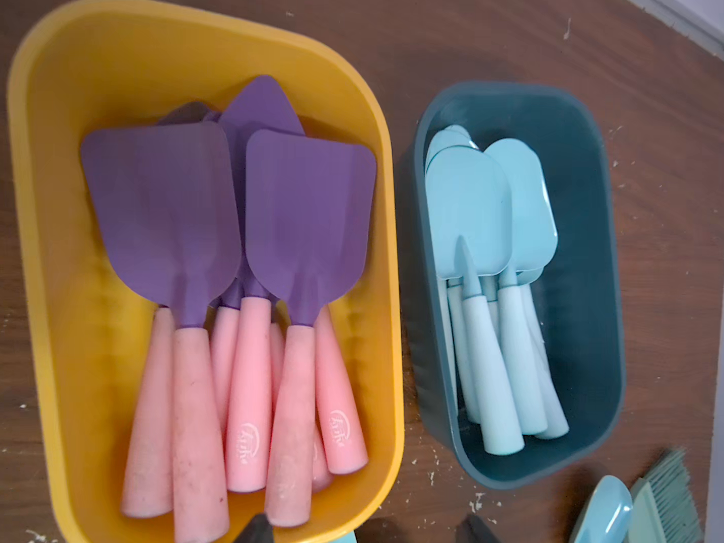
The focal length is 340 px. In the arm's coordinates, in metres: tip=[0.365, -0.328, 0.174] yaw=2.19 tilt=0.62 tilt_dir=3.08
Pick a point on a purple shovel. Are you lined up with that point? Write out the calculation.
Purple shovel: pixel (308, 177)
Going straight down, the gripper lands at: (284, 411)
Gap right in the picture ≈ 0.016 m
Gap up in the picture ≈ 0.125 m
Picture right, in the arm's axes = (cos(yaw), sin(yaw)) = (cos(2.19), sin(2.19)) = (-0.580, 0.814)
Picture up, in the arm's axes = (-sin(yaw), cos(yaw)) = (-0.814, -0.580)
Move = gap right * picture right + gap up * picture up = 0.016 * (-0.580, 0.814) + 0.125 * (-0.814, -0.580) = (-0.111, -0.059) m
New position = tip + move = (0.365, -0.328) + (-0.111, -0.059) = (0.254, -0.387) m
Length of the move = sqrt((-0.111)^2 + (-0.059)^2) = 0.126 m
Lined up (within 0.02 m)? 0.126 >= 0.02, so no
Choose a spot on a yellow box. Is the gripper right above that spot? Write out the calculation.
Yellow box: pixel (112, 61)
Going straight down, the gripper lands at: (284, 411)
Gap right in the picture ≈ -0.079 m
Gap up in the picture ≈ 0.163 m
Picture right, in the arm's axes = (cos(yaw), sin(yaw)) = (cos(2.19), sin(2.19)) = (-0.580, 0.814)
Picture up, in the arm's axes = (-sin(yaw), cos(yaw)) = (-0.814, -0.580)
Move = gap right * picture right + gap up * picture up = -0.079 * (-0.580, 0.814) + 0.163 * (-0.814, -0.580) = (-0.087, -0.159) m
New position = tip + move = (0.365, -0.328) + (-0.087, -0.159) = (0.278, -0.487) m
Length of the move = sqrt((-0.087)^2 + (-0.159)^2) = 0.181 m
Lined up (within 0.02 m)? 0.181 >= 0.02, so no
